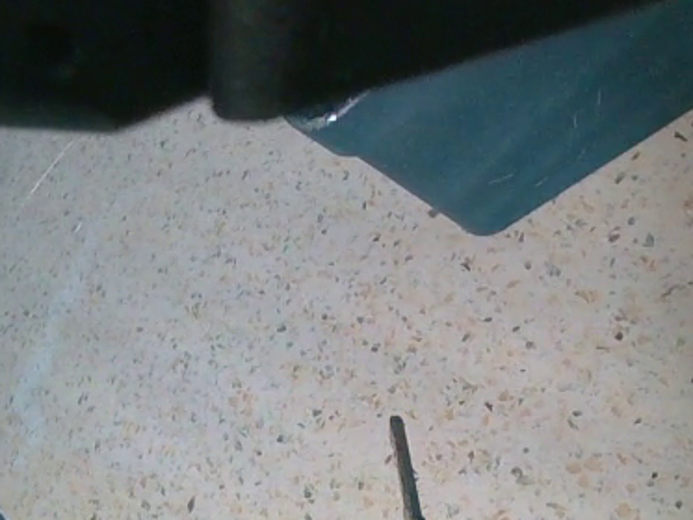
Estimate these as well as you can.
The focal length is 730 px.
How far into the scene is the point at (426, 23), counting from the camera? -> 4 cm.
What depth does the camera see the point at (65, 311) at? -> 38 cm.
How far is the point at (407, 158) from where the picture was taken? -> 18 cm.
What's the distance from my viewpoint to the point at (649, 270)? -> 18 cm.
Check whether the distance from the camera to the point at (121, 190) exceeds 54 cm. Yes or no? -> No.
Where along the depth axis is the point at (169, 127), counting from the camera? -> 36 cm.
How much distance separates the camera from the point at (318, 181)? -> 28 cm.
